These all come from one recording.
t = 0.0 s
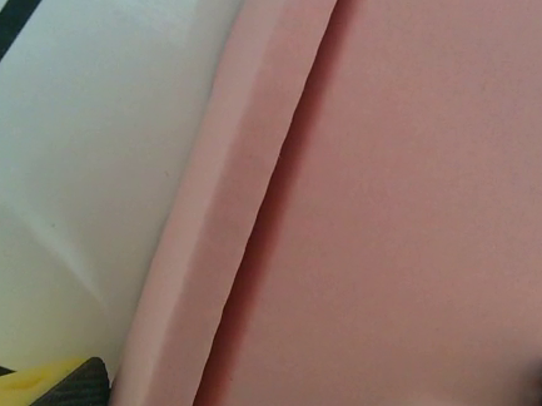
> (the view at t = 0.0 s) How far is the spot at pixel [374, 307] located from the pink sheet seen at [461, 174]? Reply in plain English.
It's about 3.4 centimetres.
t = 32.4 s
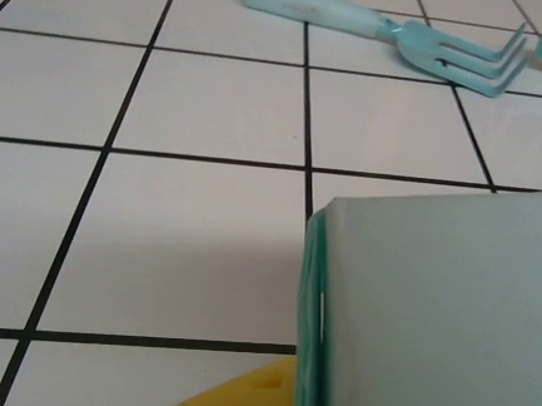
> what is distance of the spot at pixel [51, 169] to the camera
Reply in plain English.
23.6 centimetres from the camera.
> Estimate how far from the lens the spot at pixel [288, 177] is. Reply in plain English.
24.7 centimetres, roughly.
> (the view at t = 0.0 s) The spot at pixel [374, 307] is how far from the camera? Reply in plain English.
The depth is 9.8 centimetres.
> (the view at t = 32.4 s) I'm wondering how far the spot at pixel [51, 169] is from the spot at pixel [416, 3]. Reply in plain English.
Best guess: 32.5 centimetres.
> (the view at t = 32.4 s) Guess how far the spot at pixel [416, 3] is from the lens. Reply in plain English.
That's 41.3 centimetres.
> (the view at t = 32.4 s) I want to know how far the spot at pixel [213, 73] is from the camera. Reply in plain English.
Roughly 30.5 centimetres from the viewpoint.
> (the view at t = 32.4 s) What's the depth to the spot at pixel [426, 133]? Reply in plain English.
Close to 28.3 centimetres.
